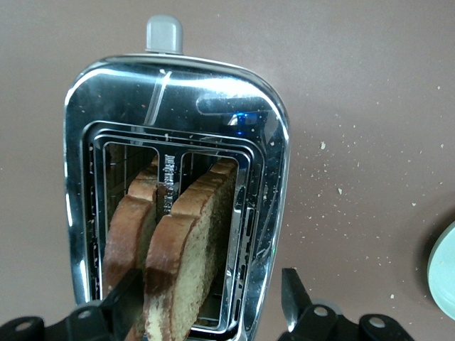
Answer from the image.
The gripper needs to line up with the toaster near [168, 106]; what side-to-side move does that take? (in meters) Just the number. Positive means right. -0.027
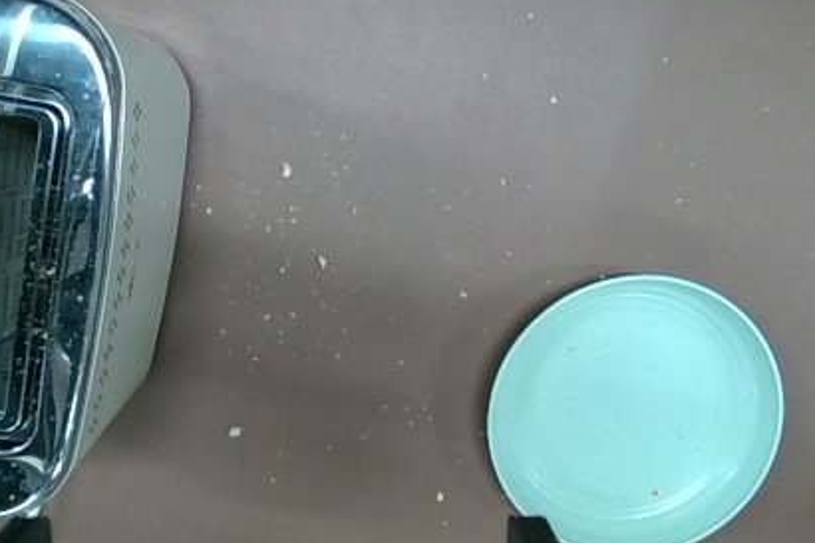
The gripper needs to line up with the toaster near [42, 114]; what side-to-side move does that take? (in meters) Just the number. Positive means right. -0.113
